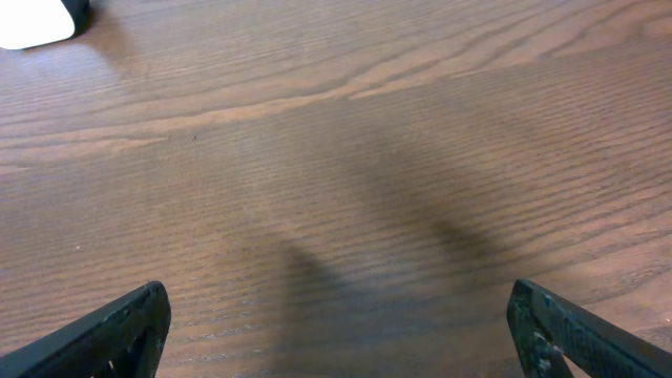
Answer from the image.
Of pixel (517, 29) and pixel (170, 276), the lower depth value goes to pixel (170, 276).
Of pixel (233, 82) and pixel (202, 353), the lower depth value goes to pixel (202, 353).
Of pixel (137, 61) and pixel (419, 101), the lower depth value goes to pixel (419, 101).
The estimated depth of pixel (191, 78) from the camera is 29.4 centimetres.
